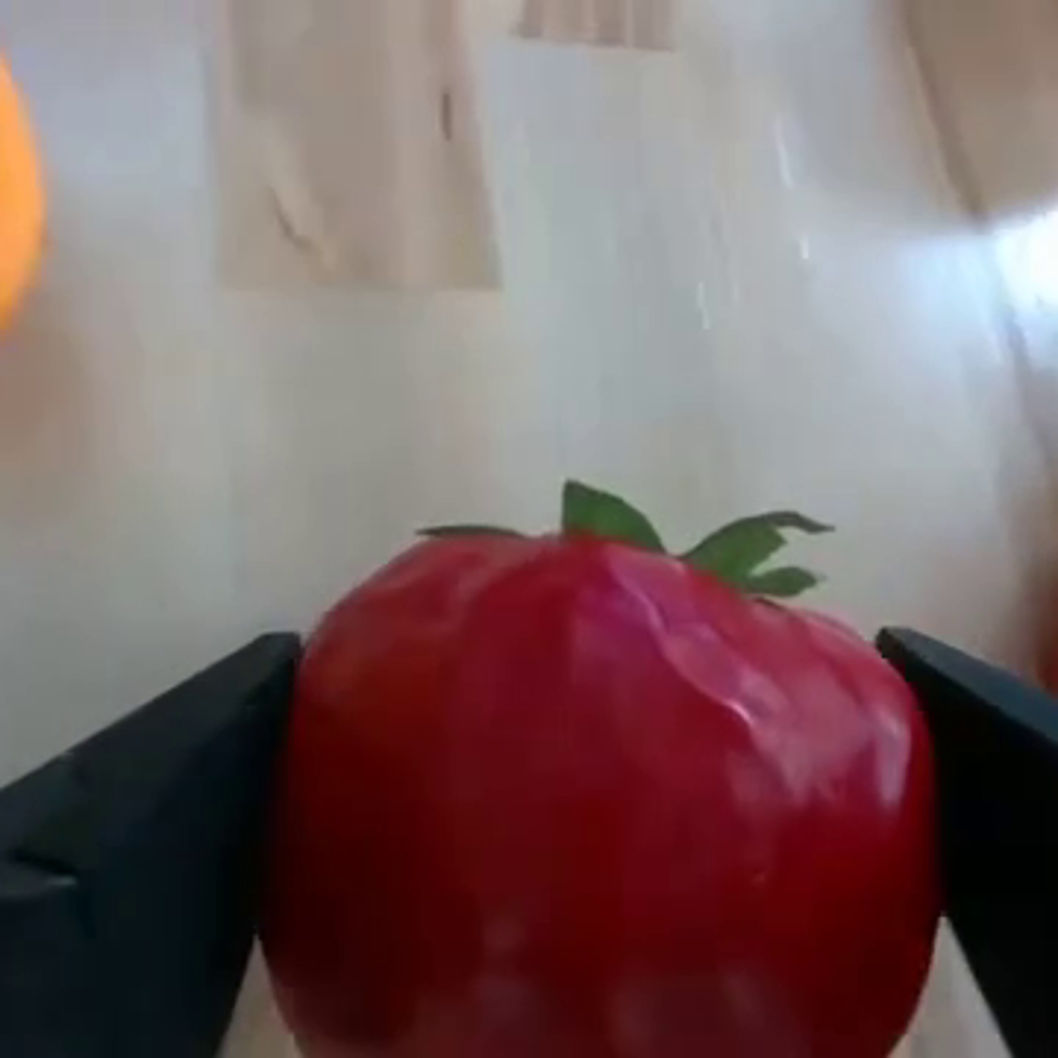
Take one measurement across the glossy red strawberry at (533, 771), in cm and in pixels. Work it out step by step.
Physical size ≈ 5.9 cm
Edge pixels: (283, 771), (933, 771)
Size in pixels = 933 - 283 = 650 px
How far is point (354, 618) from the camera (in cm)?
8.8
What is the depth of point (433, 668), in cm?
7.9
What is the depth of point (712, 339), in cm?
16.4
